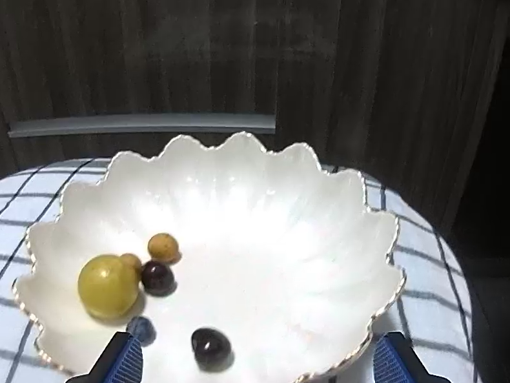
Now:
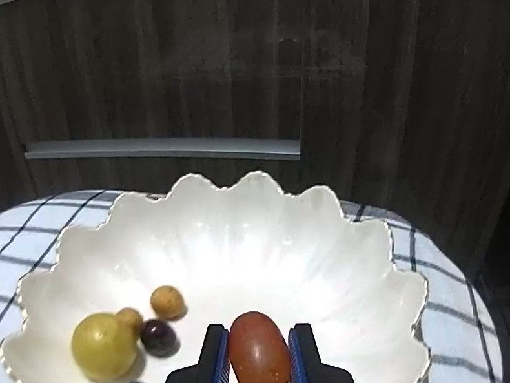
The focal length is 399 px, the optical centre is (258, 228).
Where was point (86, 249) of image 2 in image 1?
[87, 203]
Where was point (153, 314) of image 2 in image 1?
[151, 258]
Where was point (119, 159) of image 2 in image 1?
[101, 136]
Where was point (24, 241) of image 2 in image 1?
[19, 205]
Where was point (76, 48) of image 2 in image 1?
[61, 29]
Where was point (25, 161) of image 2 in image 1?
[8, 139]
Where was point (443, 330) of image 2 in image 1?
[413, 269]
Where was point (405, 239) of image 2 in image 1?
[376, 195]
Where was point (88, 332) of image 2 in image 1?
[95, 271]
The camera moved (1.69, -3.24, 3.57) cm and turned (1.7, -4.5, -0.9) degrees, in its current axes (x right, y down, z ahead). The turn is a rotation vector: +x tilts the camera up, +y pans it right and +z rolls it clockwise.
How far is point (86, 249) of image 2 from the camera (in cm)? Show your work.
In image 1: (87, 203)
Lens distortion: too large to triangulate
Depth ≈ 31.5 cm
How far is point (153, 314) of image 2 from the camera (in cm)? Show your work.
In image 1: (151, 258)
Lens distortion: small
Corrected for the turn = (151, 258) rotated by (-1.7, 4.5, 0.9) degrees = (183, 268)
Parallax in y = 268 - 314 = -46 px
Pixels from centre = 268 - 228 = 40 px
Depth = (focal length · move down - pixels from centre · move ahead) / parallax = (399 · (-3.24) - 40 · 3.57) / (-46) = (-1292.76 - 142.8) / (-46) = -1435.56 / (-46) = 31.2 cm
